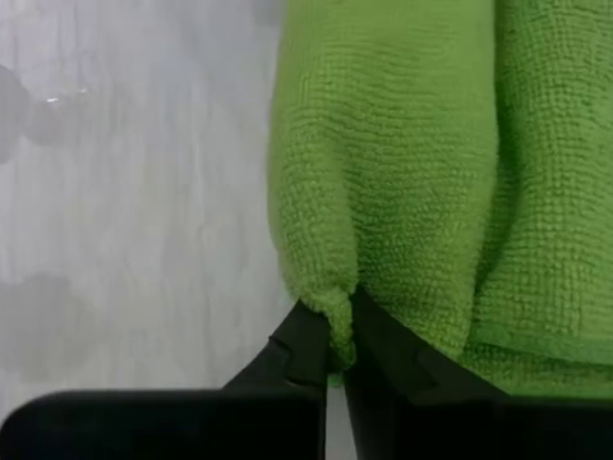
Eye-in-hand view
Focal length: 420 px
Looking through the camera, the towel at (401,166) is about 10.2 cm away.
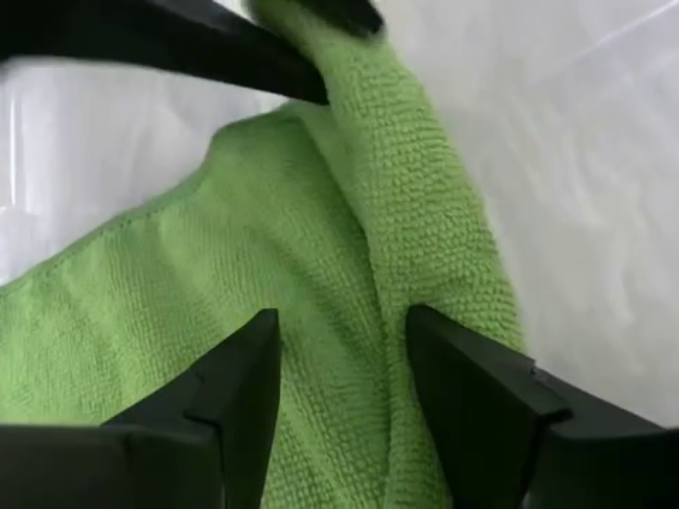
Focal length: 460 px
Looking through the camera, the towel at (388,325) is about 10.8 cm away.
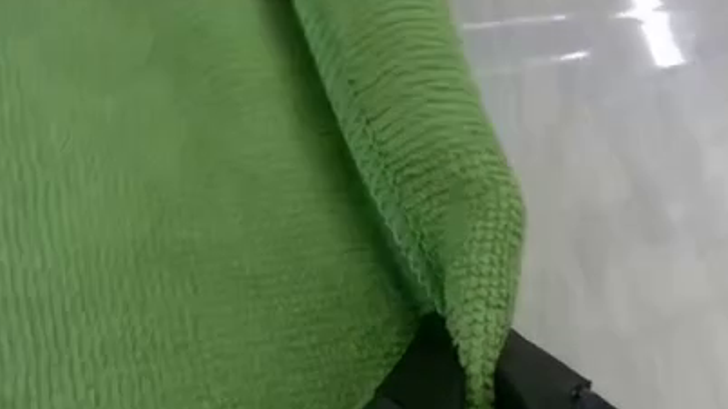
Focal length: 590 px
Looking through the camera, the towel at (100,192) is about 10.6 cm away.
